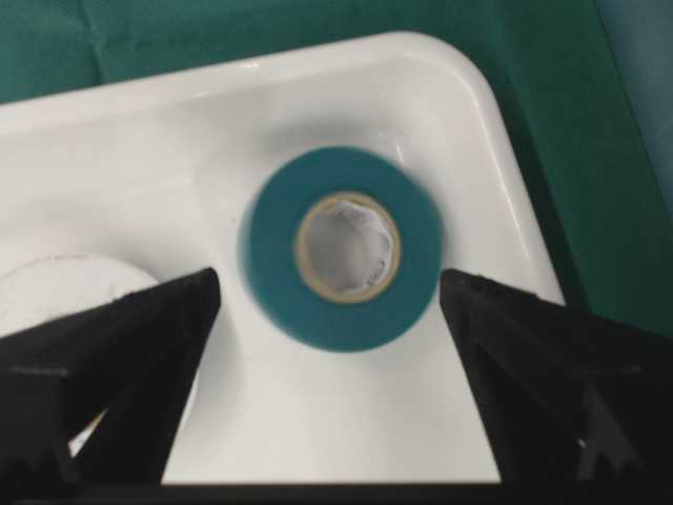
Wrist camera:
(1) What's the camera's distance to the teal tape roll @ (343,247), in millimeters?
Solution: 257
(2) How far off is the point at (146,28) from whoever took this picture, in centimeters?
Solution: 25.4
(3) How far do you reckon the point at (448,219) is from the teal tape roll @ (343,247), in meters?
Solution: 0.042
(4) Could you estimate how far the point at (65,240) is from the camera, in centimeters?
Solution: 23.7
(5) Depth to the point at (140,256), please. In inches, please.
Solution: 9.5
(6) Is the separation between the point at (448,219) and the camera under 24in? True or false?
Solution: True.
